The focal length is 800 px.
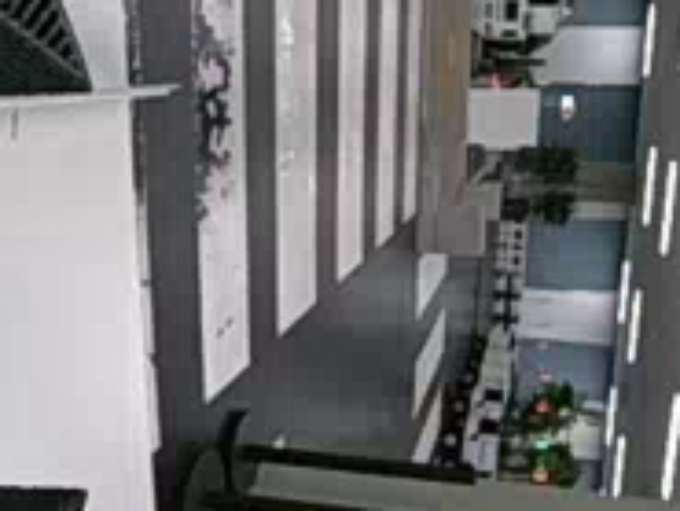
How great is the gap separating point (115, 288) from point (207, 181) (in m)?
1.994

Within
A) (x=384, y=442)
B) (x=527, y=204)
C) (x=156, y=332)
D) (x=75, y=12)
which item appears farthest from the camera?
(x=527, y=204)

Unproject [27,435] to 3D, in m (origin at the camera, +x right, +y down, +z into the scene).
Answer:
(-0.206, 0.120, 0.527)

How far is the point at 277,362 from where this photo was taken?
11.050 ft

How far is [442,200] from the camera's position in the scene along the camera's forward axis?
7088 mm

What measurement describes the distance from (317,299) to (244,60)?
1.448 meters

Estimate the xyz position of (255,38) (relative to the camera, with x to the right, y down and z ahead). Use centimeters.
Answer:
(-30.0, -77.3, 289.7)

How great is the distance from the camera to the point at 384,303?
5491mm

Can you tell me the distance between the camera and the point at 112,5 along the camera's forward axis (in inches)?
23.75

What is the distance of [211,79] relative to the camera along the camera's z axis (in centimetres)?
257.6

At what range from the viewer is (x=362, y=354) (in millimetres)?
4921

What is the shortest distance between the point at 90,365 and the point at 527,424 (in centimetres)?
1063.0

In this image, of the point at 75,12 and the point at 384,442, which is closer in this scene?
the point at 75,12

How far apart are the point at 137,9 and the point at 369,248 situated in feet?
9.776

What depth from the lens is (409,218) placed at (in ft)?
20.387

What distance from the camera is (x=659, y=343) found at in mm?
9828

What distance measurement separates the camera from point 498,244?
14.003 m

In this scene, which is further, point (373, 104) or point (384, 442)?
point (384, 442)

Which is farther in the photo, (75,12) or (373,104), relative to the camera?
(373,104)

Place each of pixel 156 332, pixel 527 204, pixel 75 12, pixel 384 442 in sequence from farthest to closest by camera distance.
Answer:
pixel 527 204, pixel 384 442, pixel 156 332, pixel 75 12

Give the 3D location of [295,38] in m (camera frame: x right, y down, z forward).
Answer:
(-0.179, -0.893, 3.342)

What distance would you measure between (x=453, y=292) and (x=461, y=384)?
169.9 centimetres

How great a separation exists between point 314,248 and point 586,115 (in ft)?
34.888
